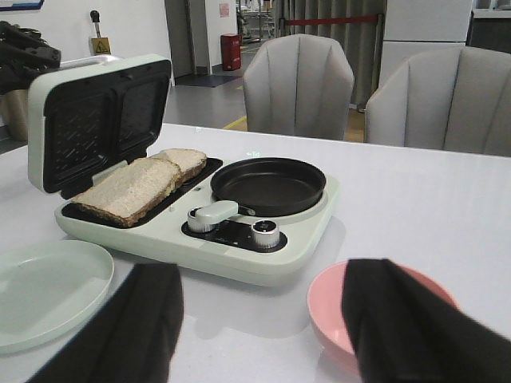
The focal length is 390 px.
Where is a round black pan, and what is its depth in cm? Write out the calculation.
Position in the image: (272, 187)
Edge pixels: (211, 187), (323, 187)
Apparent size = 323 - 211 = 112 px
True size ≈ 15.6 cm
Distance = focal length · true size / apparent size = 390 · 15.6 / 112 = 54.3 cm
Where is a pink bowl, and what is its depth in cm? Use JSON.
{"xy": [325, 289], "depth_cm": 38.8}
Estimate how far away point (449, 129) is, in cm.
124.6
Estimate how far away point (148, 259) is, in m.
0.51
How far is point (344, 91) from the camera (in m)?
1.67
